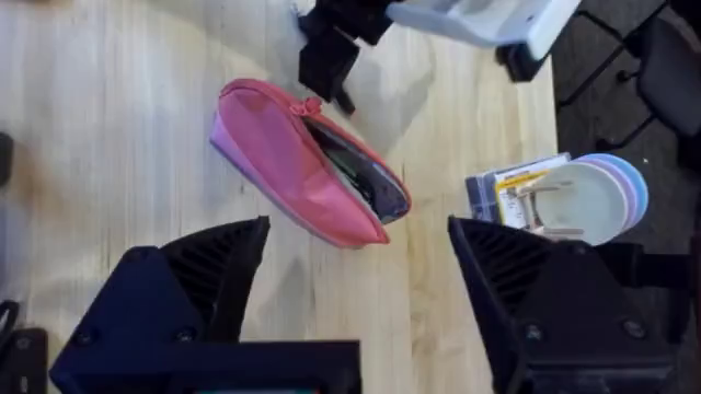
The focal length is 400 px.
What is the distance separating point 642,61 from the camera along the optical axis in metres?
1.630

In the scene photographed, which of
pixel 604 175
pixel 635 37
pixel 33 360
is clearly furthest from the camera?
pixel 635 37

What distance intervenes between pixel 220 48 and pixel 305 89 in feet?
0.337

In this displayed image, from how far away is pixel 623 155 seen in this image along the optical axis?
2.285m

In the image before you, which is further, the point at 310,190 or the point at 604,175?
the point at 604,175

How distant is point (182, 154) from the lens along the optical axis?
414 mm

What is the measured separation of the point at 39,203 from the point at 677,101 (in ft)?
6.989

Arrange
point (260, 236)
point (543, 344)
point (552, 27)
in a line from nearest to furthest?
point (543, 344) < point (260, 236) < point (552, 27)

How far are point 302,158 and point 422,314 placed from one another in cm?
27.8

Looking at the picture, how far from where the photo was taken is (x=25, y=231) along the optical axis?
1.155ft

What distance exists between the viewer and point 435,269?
0.547m

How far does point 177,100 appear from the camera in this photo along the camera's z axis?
1.367 ft

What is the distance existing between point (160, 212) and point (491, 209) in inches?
16.29

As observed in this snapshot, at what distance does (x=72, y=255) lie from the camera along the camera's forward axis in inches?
14.39

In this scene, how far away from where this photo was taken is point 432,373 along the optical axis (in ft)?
1.740

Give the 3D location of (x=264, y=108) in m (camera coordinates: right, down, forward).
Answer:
(-0.086, -0.079, 0.382)

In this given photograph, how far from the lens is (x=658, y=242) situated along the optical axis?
238.2 cm

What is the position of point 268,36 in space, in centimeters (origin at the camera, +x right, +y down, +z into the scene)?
(-10.0, -18.0, 46.6)

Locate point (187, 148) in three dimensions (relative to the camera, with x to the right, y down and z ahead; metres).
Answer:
(-0.174, -0.045, 0.417)

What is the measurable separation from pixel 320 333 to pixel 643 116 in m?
2.702

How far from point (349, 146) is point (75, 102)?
0.262m

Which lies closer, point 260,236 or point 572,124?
point 260,236

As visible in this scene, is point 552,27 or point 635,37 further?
point 635,37
